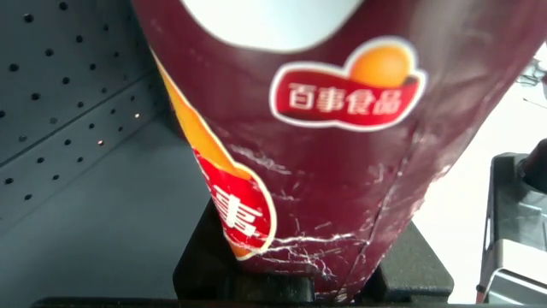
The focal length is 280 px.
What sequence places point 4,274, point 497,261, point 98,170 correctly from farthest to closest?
1. point 497,261
2. point 98,170
3. point 4,274

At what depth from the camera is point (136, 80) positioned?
0.936 feet

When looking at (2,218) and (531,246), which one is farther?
(531,246)

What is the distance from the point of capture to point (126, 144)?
0.984ft

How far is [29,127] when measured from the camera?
0.704 feet

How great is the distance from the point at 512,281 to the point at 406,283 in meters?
0.444

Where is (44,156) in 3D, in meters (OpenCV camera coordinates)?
(-0.194, -0.001, 0.233)

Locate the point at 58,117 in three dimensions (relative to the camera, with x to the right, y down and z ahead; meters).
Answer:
(-0.180, -0.034, 0.231)

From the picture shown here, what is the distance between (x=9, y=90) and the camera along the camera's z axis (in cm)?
19.3

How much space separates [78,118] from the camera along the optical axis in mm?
247

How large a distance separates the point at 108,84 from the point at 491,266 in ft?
1.736

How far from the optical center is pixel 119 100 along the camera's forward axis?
27.8 cm

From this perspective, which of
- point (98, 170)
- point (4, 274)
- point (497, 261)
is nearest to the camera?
point (4, 274)

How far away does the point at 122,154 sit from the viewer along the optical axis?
29.1cm

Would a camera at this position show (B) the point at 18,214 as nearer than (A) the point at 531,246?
Yes

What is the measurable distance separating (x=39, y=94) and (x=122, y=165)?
0.311 ft

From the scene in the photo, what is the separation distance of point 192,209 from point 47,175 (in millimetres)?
129

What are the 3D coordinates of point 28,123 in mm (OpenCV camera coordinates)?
(-189, -26, 212)

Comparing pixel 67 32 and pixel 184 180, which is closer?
pixel 67 32

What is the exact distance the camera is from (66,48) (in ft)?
0.700

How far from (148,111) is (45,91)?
0.110 meters

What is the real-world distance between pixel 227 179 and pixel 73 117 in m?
0.258

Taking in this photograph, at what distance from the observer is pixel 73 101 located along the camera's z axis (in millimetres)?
237
